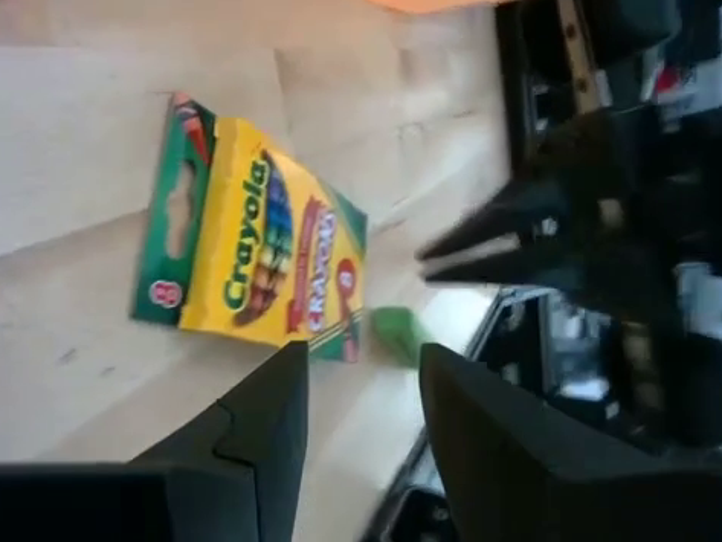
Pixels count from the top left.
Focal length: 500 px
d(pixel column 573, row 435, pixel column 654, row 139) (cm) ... 14.5
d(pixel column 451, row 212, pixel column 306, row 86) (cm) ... 19.6
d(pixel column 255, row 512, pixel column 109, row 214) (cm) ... 9.8
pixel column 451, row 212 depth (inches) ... 15.0
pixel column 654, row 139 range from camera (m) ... 0.175
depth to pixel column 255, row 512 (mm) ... 59
